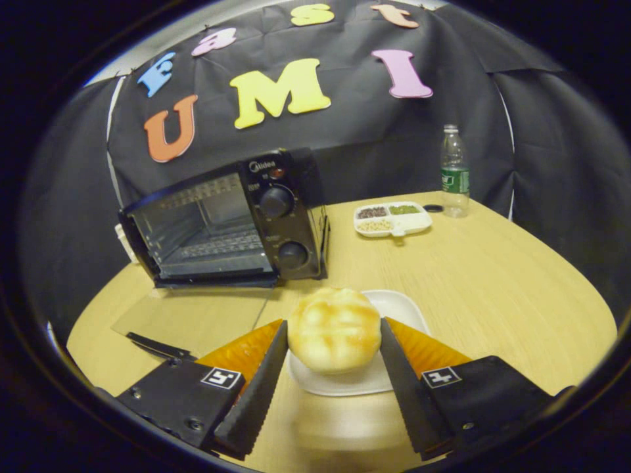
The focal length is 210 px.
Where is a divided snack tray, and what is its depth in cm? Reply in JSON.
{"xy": [393, 219], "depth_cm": 43.5}
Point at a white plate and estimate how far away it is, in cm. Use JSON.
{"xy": [399, 309], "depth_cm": 23.0}
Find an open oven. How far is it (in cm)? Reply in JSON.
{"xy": [225, 223], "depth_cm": 46.8}
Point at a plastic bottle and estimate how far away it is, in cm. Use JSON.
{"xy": [454, 172], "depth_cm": 36.5}
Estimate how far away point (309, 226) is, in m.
0.263
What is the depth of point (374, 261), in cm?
34.0
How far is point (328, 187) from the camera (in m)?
0.717
